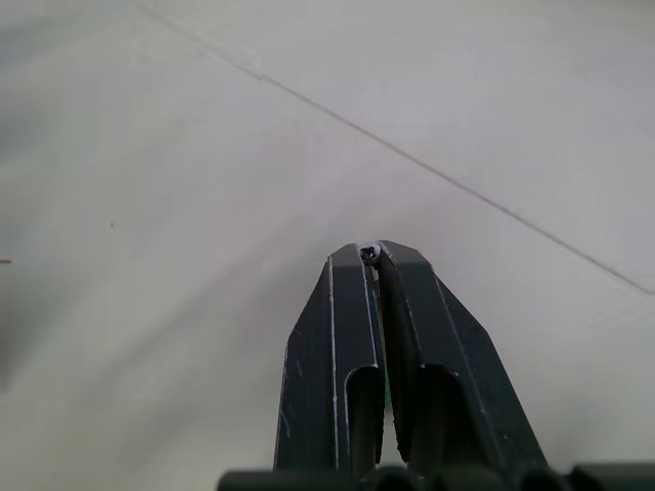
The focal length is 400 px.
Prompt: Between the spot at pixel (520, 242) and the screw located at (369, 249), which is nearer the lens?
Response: The screw located at (369, 249).

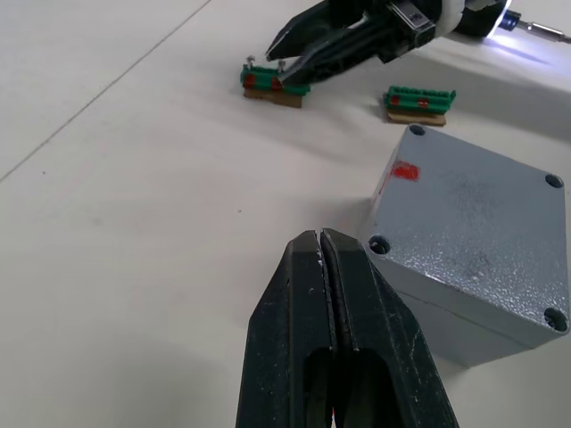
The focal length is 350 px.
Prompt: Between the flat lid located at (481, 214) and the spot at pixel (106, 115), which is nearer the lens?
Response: The flat lid located at (481, 214).

